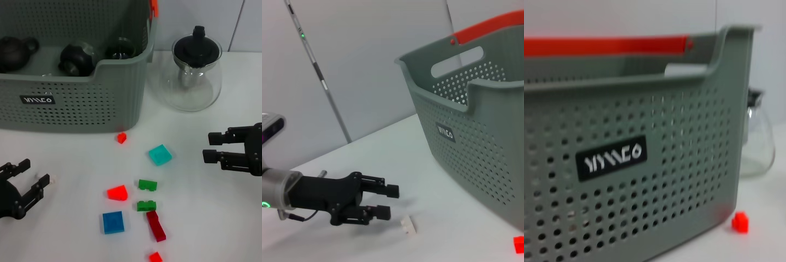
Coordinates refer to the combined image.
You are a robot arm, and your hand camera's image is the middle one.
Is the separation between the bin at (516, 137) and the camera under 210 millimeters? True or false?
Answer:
False.
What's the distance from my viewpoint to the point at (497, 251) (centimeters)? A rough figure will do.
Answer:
Approximately 38 centimeters.
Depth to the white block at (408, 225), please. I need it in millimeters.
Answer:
Approximately 485 millimeters.
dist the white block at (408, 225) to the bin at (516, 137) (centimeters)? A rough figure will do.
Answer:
Approximately 24 centimeters.
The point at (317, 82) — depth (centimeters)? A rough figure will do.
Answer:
Approximately 81 centimeters.
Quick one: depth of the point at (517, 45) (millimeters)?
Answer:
Approximately 622 millimeters.
